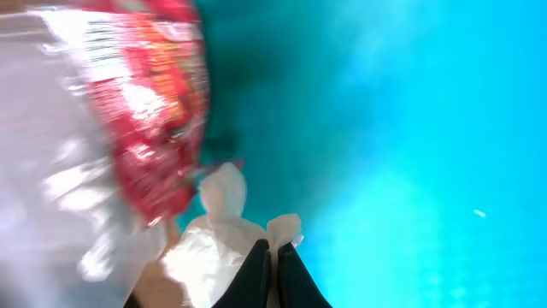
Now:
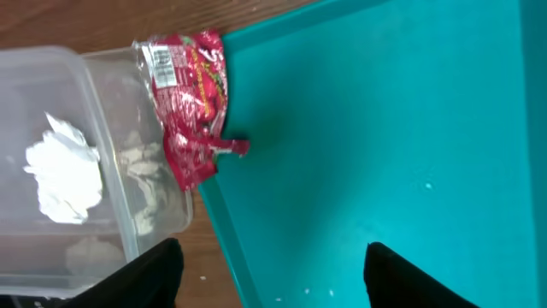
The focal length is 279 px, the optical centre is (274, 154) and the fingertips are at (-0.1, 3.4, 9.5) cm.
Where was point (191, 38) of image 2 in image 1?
[143, 3]
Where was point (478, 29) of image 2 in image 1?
out of view
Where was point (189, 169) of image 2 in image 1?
[155, 197]
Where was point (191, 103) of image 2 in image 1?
[150, 104]
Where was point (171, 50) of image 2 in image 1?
[113, 21]
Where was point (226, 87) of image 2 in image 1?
[204, 75]
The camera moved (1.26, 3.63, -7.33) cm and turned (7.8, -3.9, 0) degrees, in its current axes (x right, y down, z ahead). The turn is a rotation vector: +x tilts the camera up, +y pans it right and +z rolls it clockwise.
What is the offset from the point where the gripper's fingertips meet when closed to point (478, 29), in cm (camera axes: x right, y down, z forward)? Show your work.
Same point in image 1: out of view, so can't triangulate
Depth by eye ≈ 20.5 cm
Right of the camera ≈ 15.2 cm
Down from the camera ≈ -9.4 cm
Offset = (right, down, depth) - fingertips = (15.2, -9.4, 20.5) - (-0.1, 3.4, 9.5) = (15.3, -12.8, 11.0) cm
If I closed now, would that point be between the fingertips? no
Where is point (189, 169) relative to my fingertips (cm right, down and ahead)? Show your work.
Same point in image 1: (155, 197)
Lens distortion: small
With the camera's turn undone = (155, 197) rotated by (-7.8, 3.9, 0) degrees = (174, 235)
Disparity in y = 235 - 169 = 66 px
Pixels from centre = 235 - 154 = 81 px
Depth = (focal length · move down - pixels from centre · move ahead) / disparity = (279 · 3.63 - 81 · (-7.33)) / 66 = (1012.77 - (-593.73)) / 66 = 1606.5 / 66 = 24.3 cm
Right of the camera = (x - centre x) · depth / focal length = (189 - 274) · 24.3 / 279 = -7.4 cm
Down from the camera = (y - centre y) · depth / focal length = (169 - 154) · 24.3 / 279 = 1.3 cm
Offset = (right, down, depth) - fingertips = (-7.4, 1.3, 24.3) - (-0.1, 3.4, 9.5) = (-7.3, -2.1, 14.8) cm
If I closed now, would that point be between the fingertips? no
